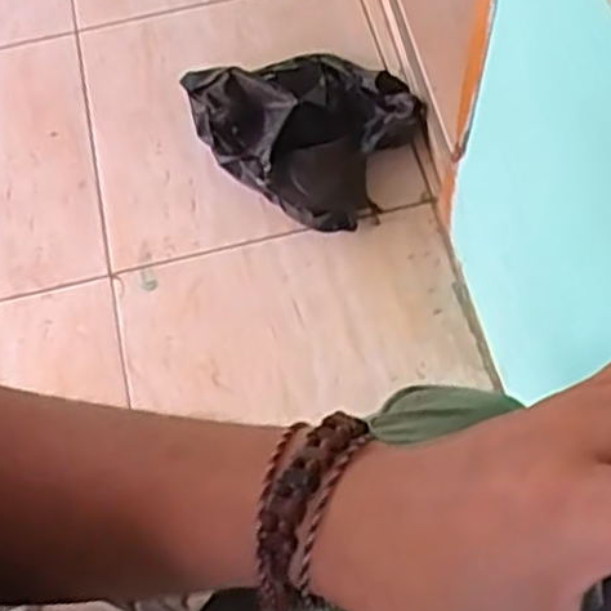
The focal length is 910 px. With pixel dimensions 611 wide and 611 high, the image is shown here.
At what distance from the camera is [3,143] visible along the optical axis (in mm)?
1226

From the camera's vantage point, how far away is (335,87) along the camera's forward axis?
3.712 ft

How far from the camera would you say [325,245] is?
3.586ft

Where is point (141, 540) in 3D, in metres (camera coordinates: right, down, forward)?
(-0.051, 0.073, 0.291)

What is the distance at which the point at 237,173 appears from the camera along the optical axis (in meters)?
1.08

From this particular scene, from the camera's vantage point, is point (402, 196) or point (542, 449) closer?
point (542, 449)

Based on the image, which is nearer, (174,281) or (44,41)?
(174,281)

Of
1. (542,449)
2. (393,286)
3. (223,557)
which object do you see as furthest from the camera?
(393,286)

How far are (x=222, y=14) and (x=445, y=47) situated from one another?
354mm

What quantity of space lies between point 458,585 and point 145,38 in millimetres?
1146

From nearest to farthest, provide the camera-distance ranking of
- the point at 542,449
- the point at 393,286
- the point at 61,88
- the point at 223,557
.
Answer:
1. the point at 542,449
2. the point at 223,557
3. the point at 393,286
4. the point at 61,88

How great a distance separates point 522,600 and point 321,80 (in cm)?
98.2

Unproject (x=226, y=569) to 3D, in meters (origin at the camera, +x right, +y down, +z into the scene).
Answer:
(-0.024, 0.081, 0.286)

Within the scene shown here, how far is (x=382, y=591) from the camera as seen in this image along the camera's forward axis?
0.785ft

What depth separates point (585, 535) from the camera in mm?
202

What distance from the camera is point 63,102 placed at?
1206 millimetres

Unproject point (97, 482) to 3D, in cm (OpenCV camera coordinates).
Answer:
(-6.5, 5.5, 28.7)

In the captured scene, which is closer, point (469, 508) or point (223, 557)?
point (469, 508)

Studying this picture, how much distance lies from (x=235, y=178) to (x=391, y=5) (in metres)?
0.40

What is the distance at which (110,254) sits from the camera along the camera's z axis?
1102 mm

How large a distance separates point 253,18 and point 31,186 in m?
0.39

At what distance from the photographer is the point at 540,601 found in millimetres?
216

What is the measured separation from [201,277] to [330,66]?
0.34 meters
